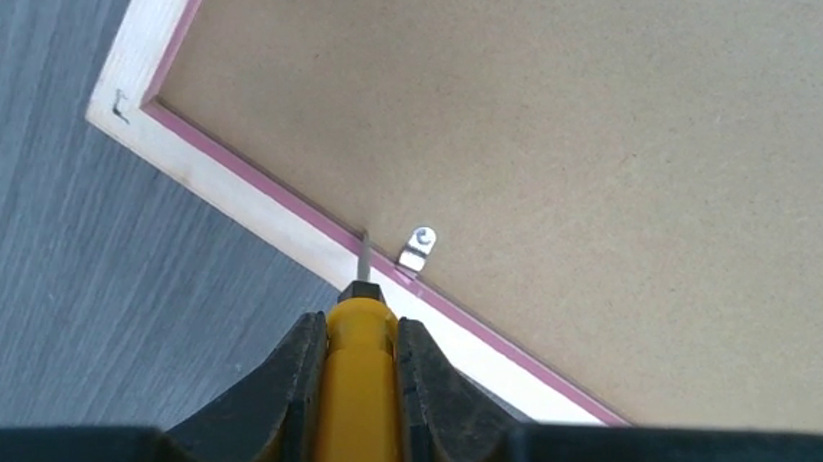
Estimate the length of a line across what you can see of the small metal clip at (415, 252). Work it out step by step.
Actual size ≈ 1.7 cm
Edges: (407, 268), (429, 227)
Apparent size = sqrt((429 - 407)^2 + (268 - 227)^2) = 47 px
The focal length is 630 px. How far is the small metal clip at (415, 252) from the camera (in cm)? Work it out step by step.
Depth = focal length * actual size / apparent size = 630 * 1.7 / 47 = 22.8 cm
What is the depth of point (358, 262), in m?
0.215
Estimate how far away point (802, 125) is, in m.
0.176
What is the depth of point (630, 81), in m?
0.180
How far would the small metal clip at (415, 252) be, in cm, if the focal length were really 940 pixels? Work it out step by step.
Depth = focal length * actual size / apparent size = 940 * 1.7 / 47 = 34.0 cm
